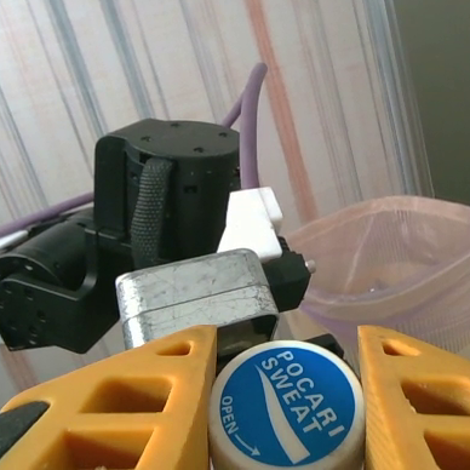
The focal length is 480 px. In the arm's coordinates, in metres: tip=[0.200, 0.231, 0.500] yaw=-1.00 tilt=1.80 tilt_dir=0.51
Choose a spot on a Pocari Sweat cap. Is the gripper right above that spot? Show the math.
Pocari Sweat cap: at (285, 412)
Spot straight below the gripper: (290, 348)
Offset right in the picture ~ -0.002 m
Offset up in the picture ~ -0.014 m
Picture right, in the arm's axes = (cos(yaw), sin(yaw)) = (cos(-1.00), sin(-1.00)) = (0.540, -0.841)
Picture up, in the arm's axes = (-sin(yaw), cos(yaw)) = (0.841, 0.540)
Move = offset right * picture right + offset up * picture up = -0.002 * (0.540, -0.841) + (-0.014) * (0.841, 0.540) = (-0.013, -0.006) m
New position = tip + move = (0.200, 0.231) + (-0.013, -0.006) = (0.187, 0.225) m
Length of the move = sqrt((-0.013)**2 + (-0.006)**2) = 0.014 m
Lined up (within 0.02 m)? 0.014 < 0.02, so yes
